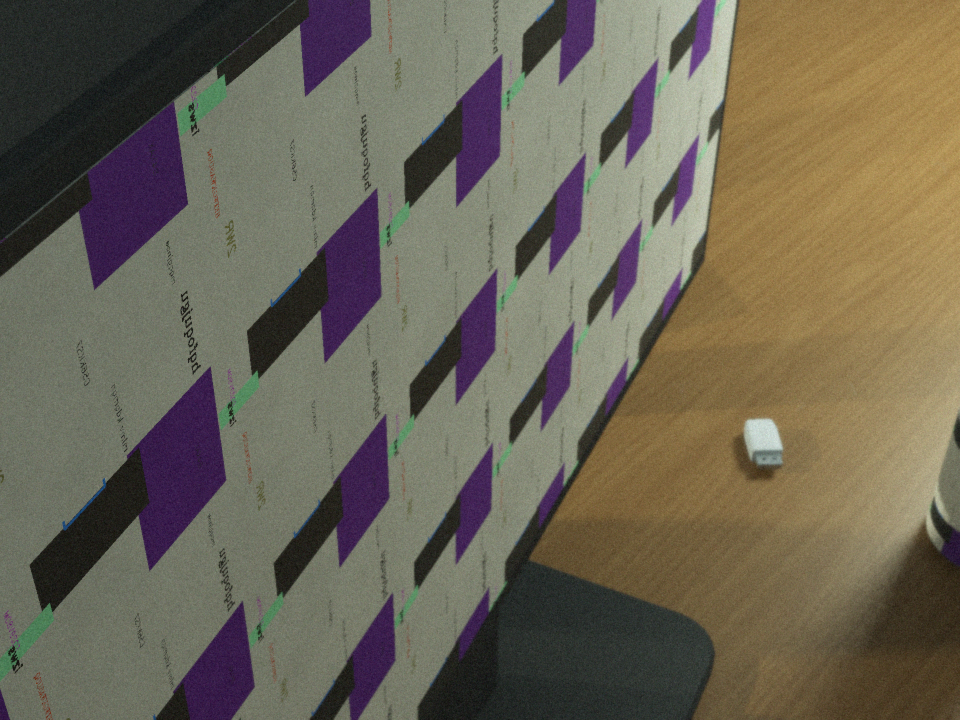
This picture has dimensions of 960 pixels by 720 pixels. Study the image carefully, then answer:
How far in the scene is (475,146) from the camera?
45.9cm

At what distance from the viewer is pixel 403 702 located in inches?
21.81

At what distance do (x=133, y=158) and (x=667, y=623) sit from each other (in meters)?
0.51

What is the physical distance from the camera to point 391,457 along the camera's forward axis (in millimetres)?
469

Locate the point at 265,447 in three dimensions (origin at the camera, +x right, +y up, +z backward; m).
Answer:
(-0.055, -0.023, -0.383)

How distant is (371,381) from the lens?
1.431 ft

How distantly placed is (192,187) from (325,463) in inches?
5.01

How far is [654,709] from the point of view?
2.323 feet

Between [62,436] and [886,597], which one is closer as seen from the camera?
[62,436]

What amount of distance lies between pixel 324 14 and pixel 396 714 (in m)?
0.29

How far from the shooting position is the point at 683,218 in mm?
757

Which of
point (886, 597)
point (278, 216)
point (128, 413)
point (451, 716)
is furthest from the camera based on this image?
point (886, 597)

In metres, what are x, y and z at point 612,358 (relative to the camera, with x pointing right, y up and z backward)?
(0.062, 0.001, -0.702)

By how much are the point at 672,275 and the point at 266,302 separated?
0.44 meters

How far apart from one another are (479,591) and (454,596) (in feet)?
0.10

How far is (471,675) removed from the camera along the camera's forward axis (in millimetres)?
670

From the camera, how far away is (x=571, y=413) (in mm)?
661

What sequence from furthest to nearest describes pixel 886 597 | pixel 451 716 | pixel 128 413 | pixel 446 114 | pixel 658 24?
pixel 886 597, pixel 451 716, pixel 658 24, pixel 446 114, pixel 128 413

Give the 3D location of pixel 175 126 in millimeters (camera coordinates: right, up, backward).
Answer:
(-62, 47, -302)

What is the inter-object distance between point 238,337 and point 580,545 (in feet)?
1.56

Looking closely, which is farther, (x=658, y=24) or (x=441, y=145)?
(x=658, y=24)

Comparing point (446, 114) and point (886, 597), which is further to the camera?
point (886, 597)

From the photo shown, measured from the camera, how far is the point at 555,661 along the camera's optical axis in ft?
2.39
